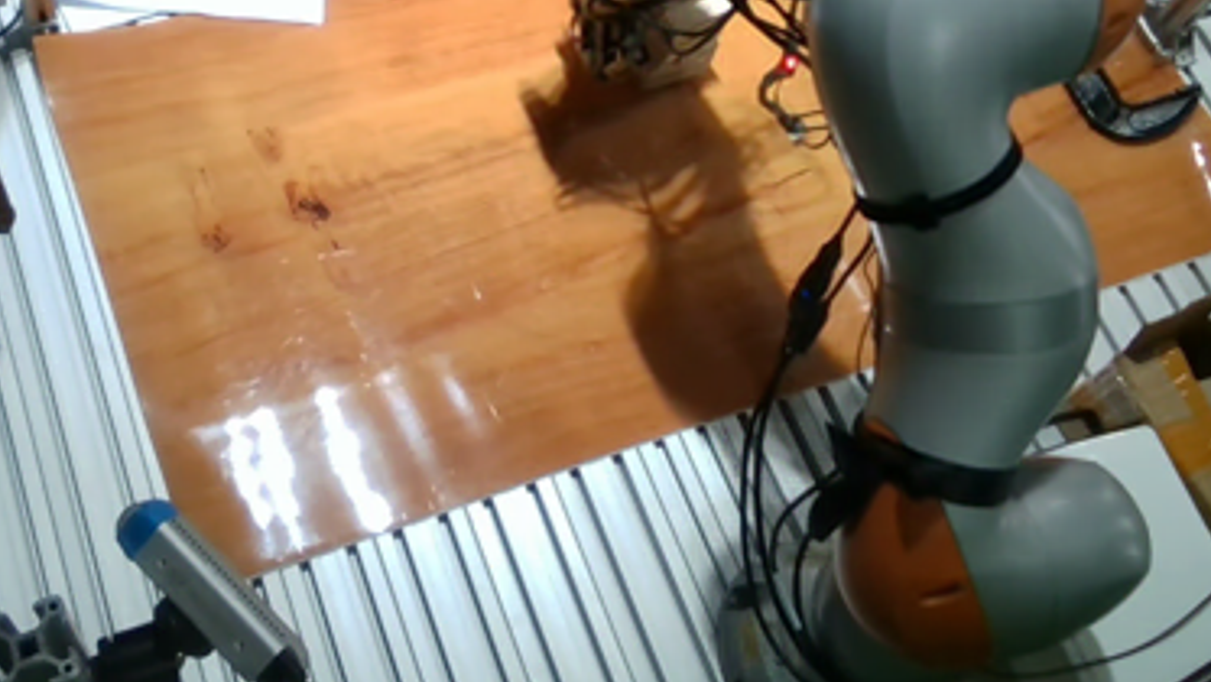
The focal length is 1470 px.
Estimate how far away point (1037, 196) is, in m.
0.904
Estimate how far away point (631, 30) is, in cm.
145.3
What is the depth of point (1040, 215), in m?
0.904
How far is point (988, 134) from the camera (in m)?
0.884
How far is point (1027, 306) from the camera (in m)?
0.914
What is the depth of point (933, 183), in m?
0.894
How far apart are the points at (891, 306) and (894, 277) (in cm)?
2.3
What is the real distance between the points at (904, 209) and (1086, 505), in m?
0.254
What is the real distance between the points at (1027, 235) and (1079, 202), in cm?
6.0
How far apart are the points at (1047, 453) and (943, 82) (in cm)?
31.4
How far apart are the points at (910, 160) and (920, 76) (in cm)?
5.6
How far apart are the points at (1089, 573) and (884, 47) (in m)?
0.386
